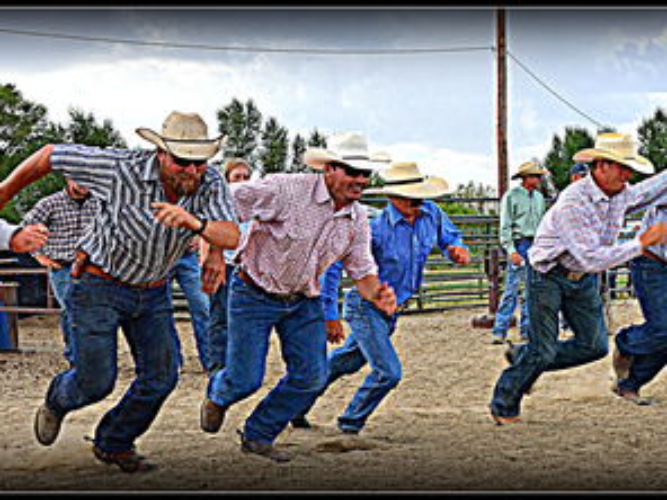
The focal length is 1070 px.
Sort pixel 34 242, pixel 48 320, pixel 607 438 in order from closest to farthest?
pixel 34 242 < pixel 607 438 < pixel 48 320

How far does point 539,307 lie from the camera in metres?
5.94

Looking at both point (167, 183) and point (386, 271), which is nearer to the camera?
point (167, 183)

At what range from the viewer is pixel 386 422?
21.1 feet

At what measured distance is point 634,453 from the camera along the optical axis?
5.21 m

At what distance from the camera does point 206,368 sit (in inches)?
334

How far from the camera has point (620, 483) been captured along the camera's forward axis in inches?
181

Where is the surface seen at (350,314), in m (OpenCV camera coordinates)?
(0.09, 0.35, 5.86)

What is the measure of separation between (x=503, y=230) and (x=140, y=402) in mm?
6033

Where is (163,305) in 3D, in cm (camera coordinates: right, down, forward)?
(-77, 25, 504)

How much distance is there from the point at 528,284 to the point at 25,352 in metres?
6.35

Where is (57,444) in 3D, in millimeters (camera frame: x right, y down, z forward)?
(-1441, 1029, 5894)

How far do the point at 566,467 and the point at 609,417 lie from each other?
1407mm

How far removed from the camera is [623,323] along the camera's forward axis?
42.9ft

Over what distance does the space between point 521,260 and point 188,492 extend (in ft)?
18.5

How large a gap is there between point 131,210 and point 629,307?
38.2 feet

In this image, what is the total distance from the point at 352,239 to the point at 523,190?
17.6ft

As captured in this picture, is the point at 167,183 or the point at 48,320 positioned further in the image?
the point at 48,320

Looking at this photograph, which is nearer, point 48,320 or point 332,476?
point 332,476

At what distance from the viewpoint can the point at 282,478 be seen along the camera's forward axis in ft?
16.0

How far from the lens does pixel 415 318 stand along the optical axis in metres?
14.7

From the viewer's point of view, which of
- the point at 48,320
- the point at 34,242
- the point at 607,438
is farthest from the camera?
the point at 48,320

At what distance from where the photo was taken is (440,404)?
7.21 metres
